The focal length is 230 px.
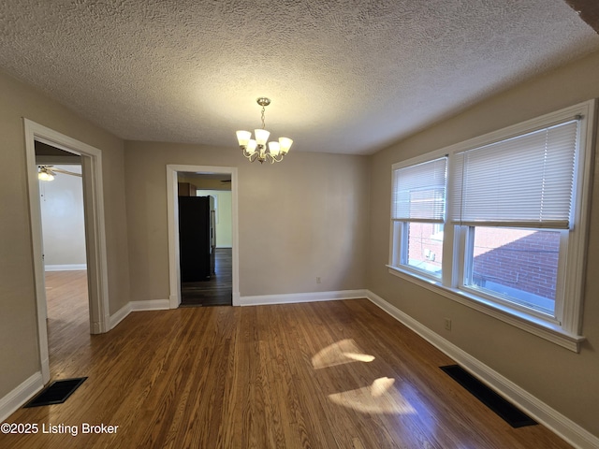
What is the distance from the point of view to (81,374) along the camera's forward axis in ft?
6.88

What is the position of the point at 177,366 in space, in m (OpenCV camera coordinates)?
(-1.15, 1.34, 2.22)

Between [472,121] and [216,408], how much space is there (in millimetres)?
3248

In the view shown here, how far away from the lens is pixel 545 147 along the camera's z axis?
1.66 m

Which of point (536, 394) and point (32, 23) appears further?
point (536, 394)

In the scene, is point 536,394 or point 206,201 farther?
point 206,201

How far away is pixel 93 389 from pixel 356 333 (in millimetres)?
2556

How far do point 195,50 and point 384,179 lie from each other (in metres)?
2.95

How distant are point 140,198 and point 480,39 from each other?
13.0ft

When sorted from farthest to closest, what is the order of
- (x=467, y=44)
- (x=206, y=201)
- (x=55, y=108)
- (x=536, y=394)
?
(x=206, y=201), (x=55, y=108), (x=536, y=394), (x=467, y=44)

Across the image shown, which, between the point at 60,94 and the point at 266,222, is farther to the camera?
the point at 266,222

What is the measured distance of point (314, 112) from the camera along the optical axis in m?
2.34

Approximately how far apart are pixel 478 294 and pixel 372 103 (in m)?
2.01

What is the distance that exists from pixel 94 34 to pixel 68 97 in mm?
1117

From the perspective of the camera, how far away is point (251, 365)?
225cm

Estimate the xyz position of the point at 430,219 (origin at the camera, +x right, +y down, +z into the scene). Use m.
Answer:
(1.51, -0.06, 2.71)

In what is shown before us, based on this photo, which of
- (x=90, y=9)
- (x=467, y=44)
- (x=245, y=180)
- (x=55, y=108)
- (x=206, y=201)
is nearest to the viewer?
(x=90, y=9)

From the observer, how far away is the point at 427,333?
2.69 metres

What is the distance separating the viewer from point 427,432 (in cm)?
156

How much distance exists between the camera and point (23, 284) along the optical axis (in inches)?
70.1

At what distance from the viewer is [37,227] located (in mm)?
1898

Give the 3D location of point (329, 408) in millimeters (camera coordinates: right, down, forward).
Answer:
(227, 1375, 1757)

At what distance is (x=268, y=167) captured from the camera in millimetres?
3703
